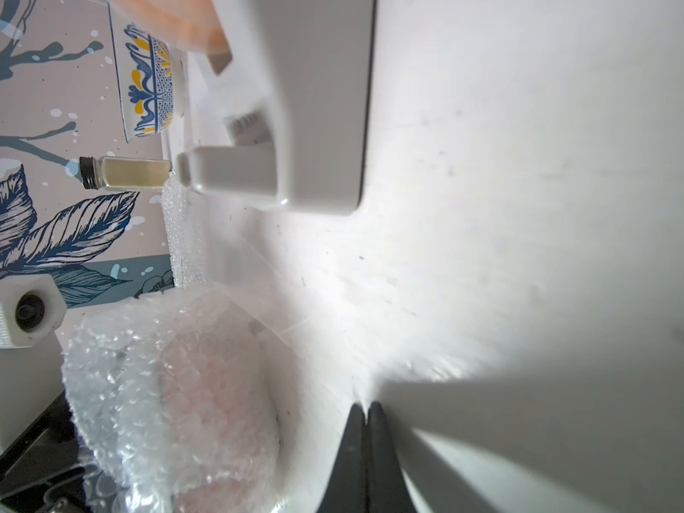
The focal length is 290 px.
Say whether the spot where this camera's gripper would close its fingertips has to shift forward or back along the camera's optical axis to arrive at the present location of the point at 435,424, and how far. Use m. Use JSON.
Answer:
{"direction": "back", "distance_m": 0.019}

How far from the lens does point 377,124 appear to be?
0.260 feet

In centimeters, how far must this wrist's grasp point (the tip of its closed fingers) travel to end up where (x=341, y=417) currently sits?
2.5

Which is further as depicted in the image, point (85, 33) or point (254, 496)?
point (85, 33)

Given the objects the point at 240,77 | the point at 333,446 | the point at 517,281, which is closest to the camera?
the point at 517,281

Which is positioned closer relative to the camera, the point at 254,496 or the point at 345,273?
the point at 345,273

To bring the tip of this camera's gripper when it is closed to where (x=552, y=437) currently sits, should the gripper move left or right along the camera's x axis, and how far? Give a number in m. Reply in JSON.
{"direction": "right", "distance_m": 0.031}

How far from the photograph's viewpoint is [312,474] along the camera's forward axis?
0.148 m

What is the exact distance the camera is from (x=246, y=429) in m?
0.140

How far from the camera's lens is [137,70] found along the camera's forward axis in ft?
0.916

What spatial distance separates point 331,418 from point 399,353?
5.8cm

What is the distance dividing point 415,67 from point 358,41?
0.020 meters

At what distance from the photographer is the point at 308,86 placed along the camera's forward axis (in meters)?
0.073

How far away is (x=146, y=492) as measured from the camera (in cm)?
11.3

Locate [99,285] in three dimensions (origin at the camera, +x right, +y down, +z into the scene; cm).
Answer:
(-49.0, 5.5, 63.3)

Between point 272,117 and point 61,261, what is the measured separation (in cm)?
73.2

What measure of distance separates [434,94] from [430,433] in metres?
0.080

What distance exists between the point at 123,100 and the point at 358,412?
1.090ft

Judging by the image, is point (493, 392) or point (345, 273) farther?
point (345, 273)

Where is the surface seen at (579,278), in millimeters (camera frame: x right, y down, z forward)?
(40, 3, 45)

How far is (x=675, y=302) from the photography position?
0.119 ft

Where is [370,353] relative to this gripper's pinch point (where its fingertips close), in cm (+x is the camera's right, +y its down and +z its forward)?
(0.1, -2.0, 0.0)

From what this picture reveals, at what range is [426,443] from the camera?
0.080 m

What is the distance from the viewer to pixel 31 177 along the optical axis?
55.2 cm

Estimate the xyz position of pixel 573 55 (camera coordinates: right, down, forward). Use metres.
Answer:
(0.036, -0.029, 0.041)

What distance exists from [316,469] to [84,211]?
2.244 ft

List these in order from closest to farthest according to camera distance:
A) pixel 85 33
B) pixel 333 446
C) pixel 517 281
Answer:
pixel 517 281 → pixel 333 446 → pixel 85 33
